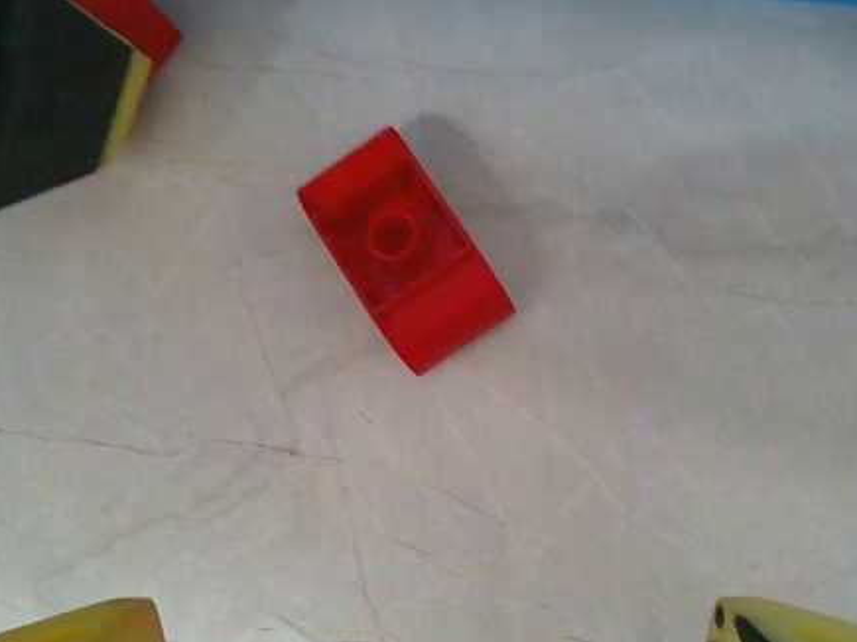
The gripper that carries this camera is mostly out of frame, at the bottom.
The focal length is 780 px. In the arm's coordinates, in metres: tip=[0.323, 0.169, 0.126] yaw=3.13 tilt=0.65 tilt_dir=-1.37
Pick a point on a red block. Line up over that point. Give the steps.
Red block: pixel (402, 251)
Going straight down, the gripper lands at: (502, 556)
Error right in the image ≈ -0.022 m
Error up in the image ≈ 0.077 m
Image right, in the arm's axes = (cos(yaw), sin(yaw)) = (cos(3.13), sin(3.13)) = (-1.000, 0.012)
Image up, in the arm's axes = (-sin(yaw), cos(yaw)) = (-0.012, -1.000)
Move = error right * image right + error up * image up = -0.022 * (-1.000, 0.012) + 0.077 * (-0.012, -1.000) = (0.021, -0.077) m
New position = tip + move = (0.323, 0.169) + (0.021, -0.077) = (0.344, 0.092) m
Length of the move = sqrt(0.021^2 + (-0.077)^2) = 0.080 m
Lined up to begin with (within 0.02 m)? 0.080 >= 0.02, so no
